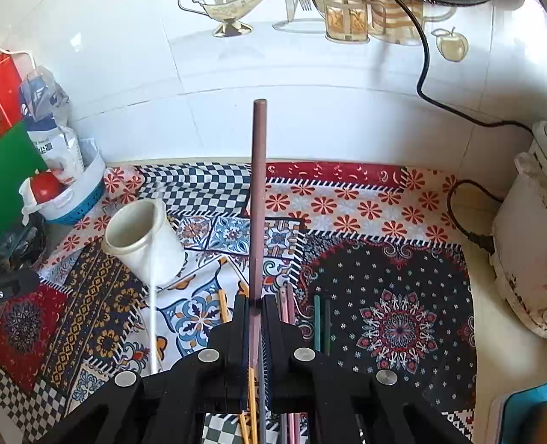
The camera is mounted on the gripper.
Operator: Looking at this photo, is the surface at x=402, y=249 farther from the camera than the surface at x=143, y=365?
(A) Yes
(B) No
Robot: (A)
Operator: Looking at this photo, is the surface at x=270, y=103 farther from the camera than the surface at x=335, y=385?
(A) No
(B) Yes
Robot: (B)
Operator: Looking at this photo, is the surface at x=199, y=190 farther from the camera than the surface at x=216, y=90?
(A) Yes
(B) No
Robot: (A)
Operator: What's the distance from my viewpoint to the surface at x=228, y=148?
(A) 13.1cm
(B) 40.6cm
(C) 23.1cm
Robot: (B)
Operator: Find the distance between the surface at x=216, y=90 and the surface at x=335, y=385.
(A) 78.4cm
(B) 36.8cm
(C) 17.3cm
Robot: (B)
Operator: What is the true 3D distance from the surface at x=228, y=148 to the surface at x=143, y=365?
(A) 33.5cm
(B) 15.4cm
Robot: (A)
